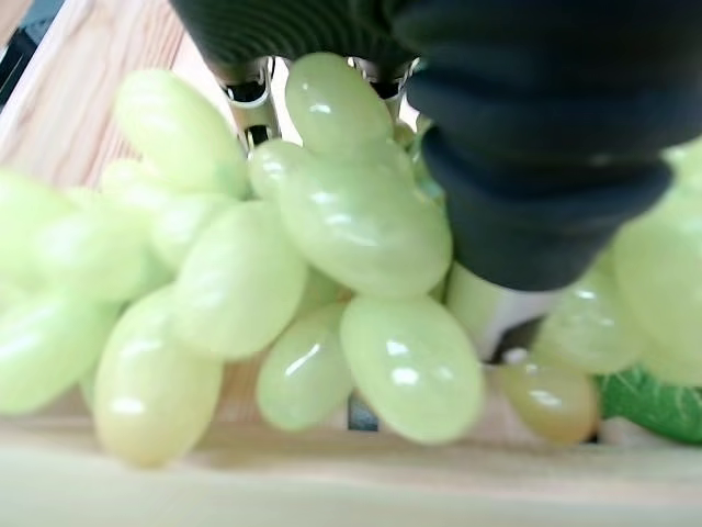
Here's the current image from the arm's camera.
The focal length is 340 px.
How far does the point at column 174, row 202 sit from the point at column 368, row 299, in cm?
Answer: Approximately 4.3 centimeters
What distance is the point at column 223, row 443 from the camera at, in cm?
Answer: Approximately 8.0 centimeters
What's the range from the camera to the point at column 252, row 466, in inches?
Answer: Approximately 3.0 inches
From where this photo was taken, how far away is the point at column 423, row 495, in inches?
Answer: Approximately 2.9 inches
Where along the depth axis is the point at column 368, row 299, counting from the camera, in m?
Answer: Approximately 0.064 meters
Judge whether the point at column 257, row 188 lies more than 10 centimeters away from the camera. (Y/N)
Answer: N
